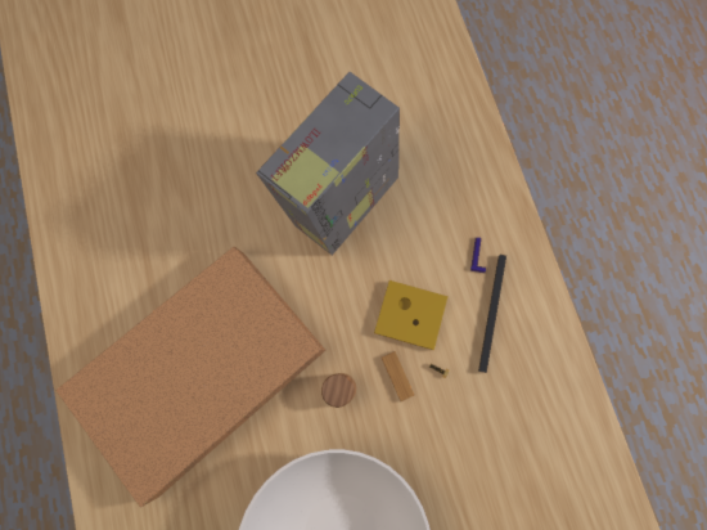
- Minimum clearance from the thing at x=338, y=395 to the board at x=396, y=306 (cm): 5.6
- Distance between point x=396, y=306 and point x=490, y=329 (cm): 11.3
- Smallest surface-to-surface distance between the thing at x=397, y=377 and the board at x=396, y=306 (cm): 1.3
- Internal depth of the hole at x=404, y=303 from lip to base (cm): 0.7
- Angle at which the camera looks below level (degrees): 77
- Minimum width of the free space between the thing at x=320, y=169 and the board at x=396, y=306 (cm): 7.5
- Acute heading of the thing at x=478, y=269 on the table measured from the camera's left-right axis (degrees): 79
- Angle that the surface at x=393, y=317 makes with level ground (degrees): 0
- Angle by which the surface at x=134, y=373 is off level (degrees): 0
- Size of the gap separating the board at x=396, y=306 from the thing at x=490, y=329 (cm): 5.2
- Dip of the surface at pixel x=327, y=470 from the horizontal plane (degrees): 45
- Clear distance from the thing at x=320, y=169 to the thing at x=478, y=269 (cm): 12.3
